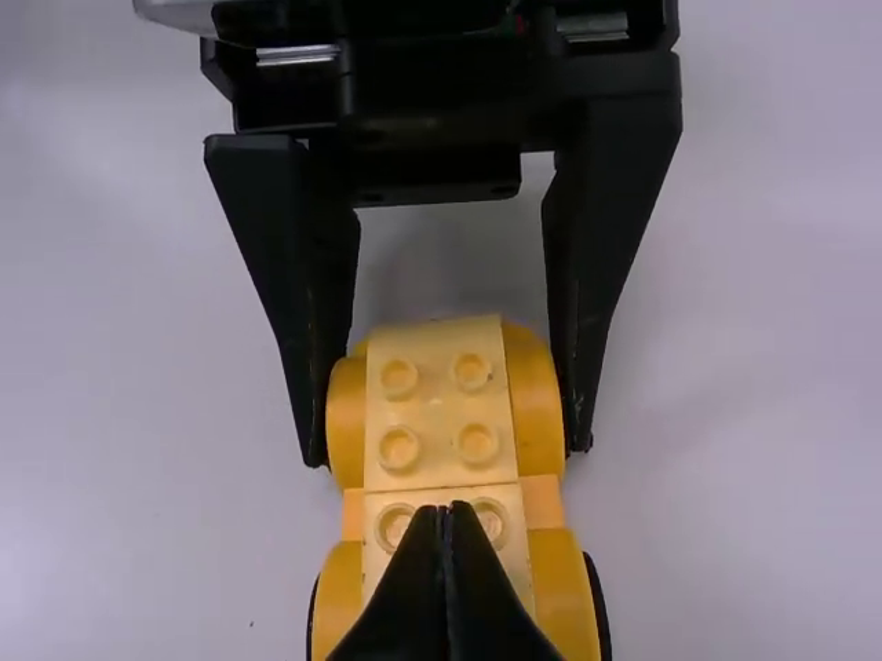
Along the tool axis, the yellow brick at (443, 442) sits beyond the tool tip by 0.026 m.
